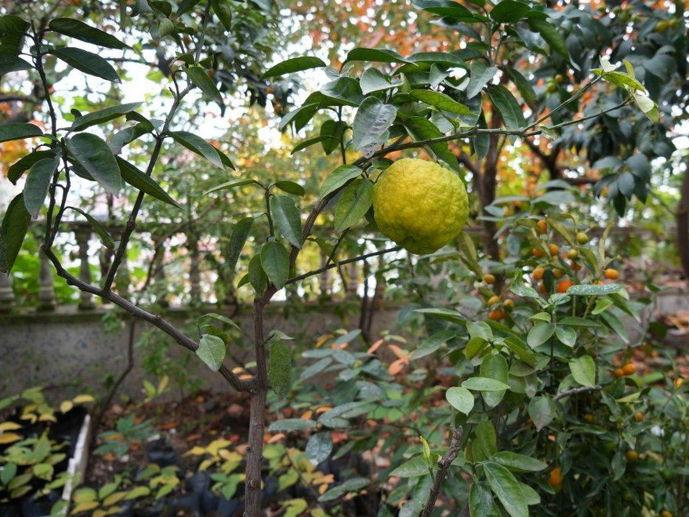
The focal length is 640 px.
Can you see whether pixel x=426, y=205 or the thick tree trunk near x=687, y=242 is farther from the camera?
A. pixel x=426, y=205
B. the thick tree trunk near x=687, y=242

B.

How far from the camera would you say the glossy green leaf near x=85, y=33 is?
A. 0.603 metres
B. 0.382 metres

A.

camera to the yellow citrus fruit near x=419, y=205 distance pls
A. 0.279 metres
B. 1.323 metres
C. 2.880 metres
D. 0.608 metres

D.

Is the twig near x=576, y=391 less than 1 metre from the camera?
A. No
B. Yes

B.

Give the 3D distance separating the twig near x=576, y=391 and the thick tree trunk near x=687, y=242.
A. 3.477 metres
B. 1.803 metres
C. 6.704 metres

B.

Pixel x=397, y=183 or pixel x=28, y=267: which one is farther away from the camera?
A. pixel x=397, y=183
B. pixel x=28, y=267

B.

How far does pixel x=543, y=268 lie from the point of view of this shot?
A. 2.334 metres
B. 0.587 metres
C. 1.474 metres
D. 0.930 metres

D.

